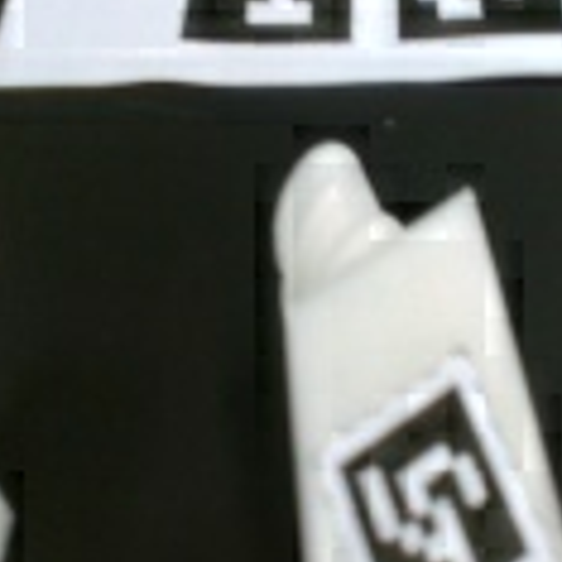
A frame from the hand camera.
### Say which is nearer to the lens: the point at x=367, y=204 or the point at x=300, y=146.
the point at x=367, y=204

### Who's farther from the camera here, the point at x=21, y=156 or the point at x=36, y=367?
the point at x=21, y=156

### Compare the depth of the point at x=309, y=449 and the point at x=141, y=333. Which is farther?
the point at x=141, y=333

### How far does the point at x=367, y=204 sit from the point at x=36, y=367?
approximately 76 millimetres

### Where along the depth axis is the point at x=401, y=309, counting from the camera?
approximately 119 millimetres

